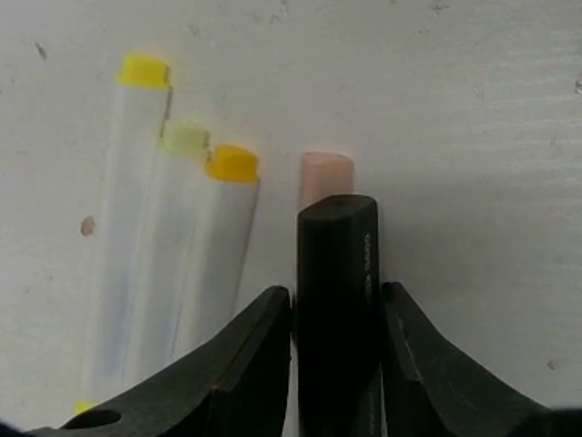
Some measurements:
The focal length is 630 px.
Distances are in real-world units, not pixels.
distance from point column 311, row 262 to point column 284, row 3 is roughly 6.0 cm
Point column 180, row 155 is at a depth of 15.9 cm.
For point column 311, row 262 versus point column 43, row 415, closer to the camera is point column 311, row 262.
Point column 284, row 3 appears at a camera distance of 14.6 cm.
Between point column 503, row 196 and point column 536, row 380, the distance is 4.5 cm.
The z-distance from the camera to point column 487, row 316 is 14.4 cm.
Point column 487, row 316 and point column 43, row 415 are 13.5 cm apart.
